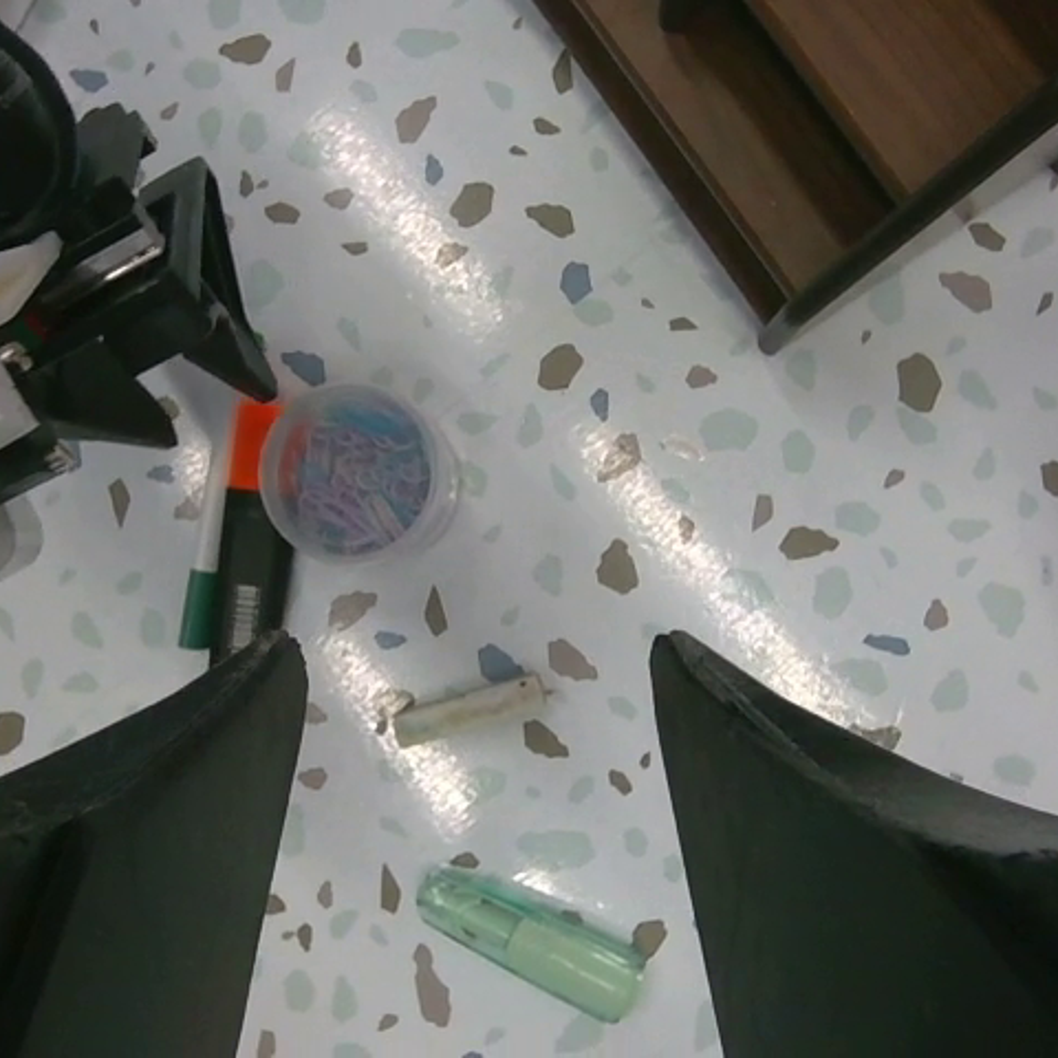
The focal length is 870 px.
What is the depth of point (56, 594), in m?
0.34
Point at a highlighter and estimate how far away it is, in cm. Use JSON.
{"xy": [580, 964], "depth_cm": 30.6}
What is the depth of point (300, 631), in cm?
33.1
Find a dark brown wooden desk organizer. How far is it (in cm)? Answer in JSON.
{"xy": [918, 115], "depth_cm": 23.0}
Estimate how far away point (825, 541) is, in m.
0.32
